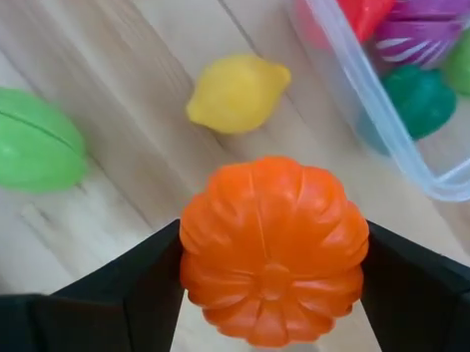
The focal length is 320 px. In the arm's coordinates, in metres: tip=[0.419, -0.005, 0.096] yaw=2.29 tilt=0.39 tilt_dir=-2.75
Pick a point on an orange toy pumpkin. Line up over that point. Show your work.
Orange toy pumpkin: pixel (273, 232)
Where the gripper would land: (265, 232)
Error right in the image ≈ -0.005 m, after correcting for the viewing angle (in raw pixels, the point is right of the landing spot)
Error up in the image ≈ 0.005 m
Image right, in the arm's axes = (cos(yaw), sin(yaw)) = (cos(2.29), sin(2.29)) = (-0.659, 0.752)
Image up, in the arm's axes = (-sin(yaw), cos(yaw)) = (-0.752, -0.659)
Move = error right × image right + error up × image up = -0.005 × (-0.659, 0.752) + 0.005 × (-0.752, -0.659) = (0.000, -0.007) m
Target = tip + move = (0.419, -0.005) + (0.000, -0.007) = (0.419, -0.012) m
Distance to move = √(0.000² + (-0.007)²) = 0.007 m
Lined up before the move (within 0.02 m)? 0.007 < 0.02, so yes
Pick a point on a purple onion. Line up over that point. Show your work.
Purple onion: pixel (415, 43)
Where the gripper would land: (265, 232)
Error right in the image ≈ 0.103 m
Error up in the image ≈ 0.096 m
Image right, in the arm's axes = (cos(yaw), sin(yaw)) = (cos(2.29), sin(2.29)) = (-0.659, 0.752)
Image up, in the arm's axes = (-sin(yaw), cos(yaw)) = (-0.752, -0.659)
Move = error right × image right + error up × image up = 0.103 × (-0.659, 0.752) + 0.096 × (-0.752, -0.659) = (-0.140, 0.014) m
Target = tip + move = (0.419, -0.005) + (-0.140, 0.014) = (0.279, 0.009) m
Distance to move = √((-0.140)² + 0.014²) = 0.141 m
Lined up before the move (within 0.02 m)? 0.141 ≥ 0.02, so no
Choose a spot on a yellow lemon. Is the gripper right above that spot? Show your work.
Yellow lemon: pixel (242, 83)
Where the gripper would land: (265, 232)
Error right in the image ≈ 0.001 m
Error up in the image ≈ 0.068 m
Image right, in the arm's axes = (cos(yaw), sin(yaw)) = (cos(2.29), sin(2.29)) = (-0.659, 0.752)
Image up, in the arm's axes = (-sin(yaw), cos(yaw)) = (-0.752, -0.659)
Move = error right × image right + error up × image up = 0.001 × (-0.659, 0.752) + 0.068 × (-0.752, -0.659) = (-0.052, -0.044) m
Target = tip + move = (0.419, -0.005) + (-0.052, -0.044) = (0.367, -0.049) m
Distance to move = √((-0.052)² + (-0.044)²) = 0.068 m
Lined up (within 0.02 m)? 0.068 ≥ 0.02, so no
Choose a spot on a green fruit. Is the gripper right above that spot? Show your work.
Green fruit: pixel (7, 138)
Where the gripper would land: (265, 232)
Error right in the image ≈ -0.108 m
Error up in the image ≈ 0.037 m
Image right, in the arm's axes = (cos(yaw), sin(yaw)) = (cos(2.29), sin(2.29)) = (-0.659, 0.752)
Image up, in the arm's axes = (-sin(yaw), cos(yaw)) = (-0.752, -0.659)
Move = error right × image right + error up × image up = -0.108 × (-0.659, 0.752) + 0.037 × (-0.752, -0.659) = (0.043, -0.106) m
Target = tip + move = (0.419, -0.005) + (0.043, -0.106) = (0.462, -0.111) m
Distance to move = √(0.043² + (-0.106)²) = 0.114 m
Lined up (within 0.02 m)? 0.114 ≥ 0.02, so no
